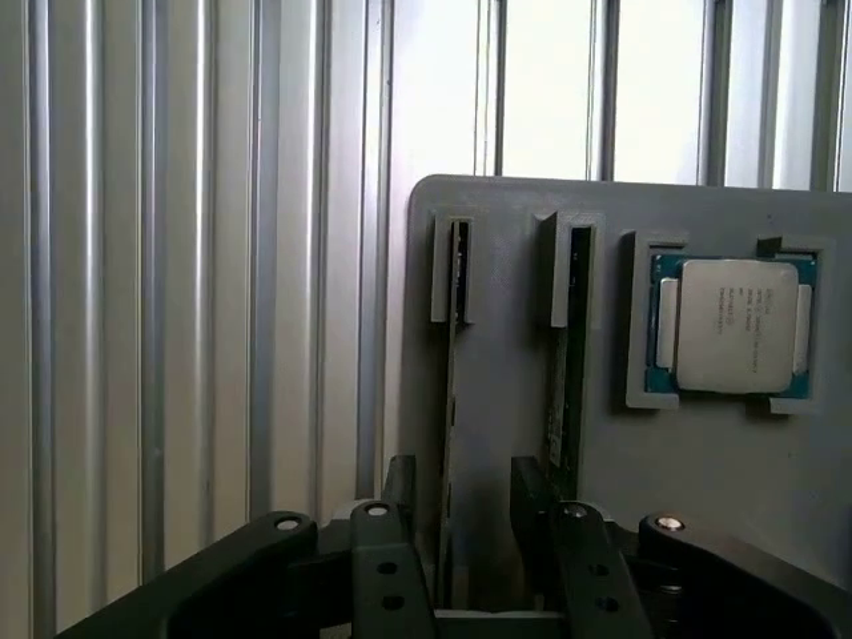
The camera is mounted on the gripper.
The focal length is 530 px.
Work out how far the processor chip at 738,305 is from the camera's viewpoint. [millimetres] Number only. 166
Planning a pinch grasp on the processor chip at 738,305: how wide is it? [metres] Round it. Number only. 0.04
